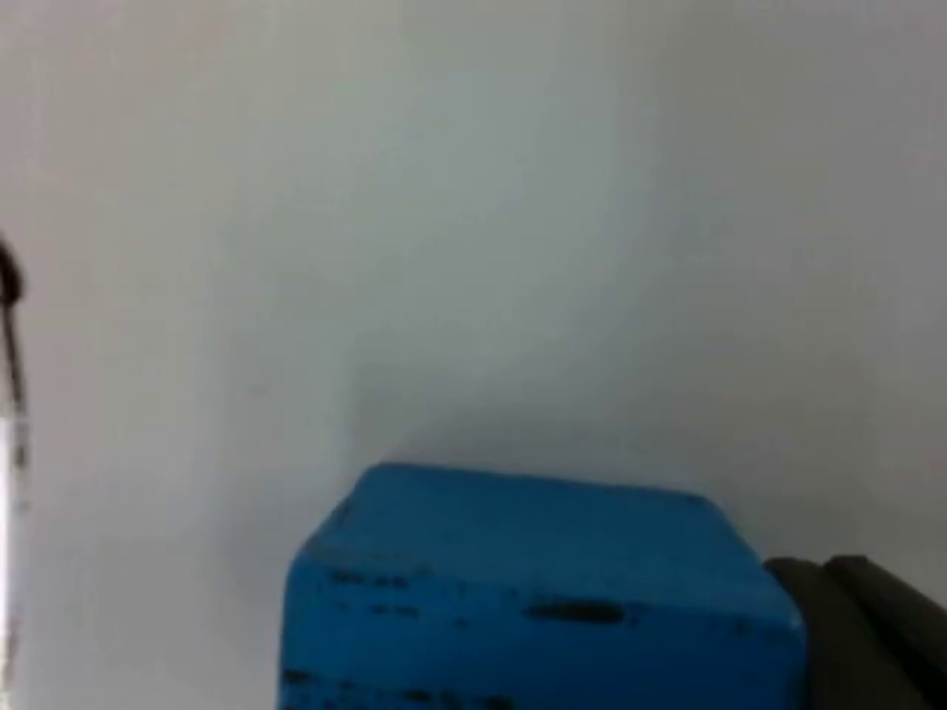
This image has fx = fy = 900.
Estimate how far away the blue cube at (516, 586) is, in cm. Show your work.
True size ~ 5.3 cm
Edge pixels: (286, 586), (779, 586)
Apparent size = 779 - 286 = 493 px
Distance = focal length * true size / apparent size = 900 * 5.3 / 493 = 9.7 cm
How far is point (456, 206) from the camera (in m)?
0.14
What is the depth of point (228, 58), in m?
0.14
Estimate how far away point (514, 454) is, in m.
0.14
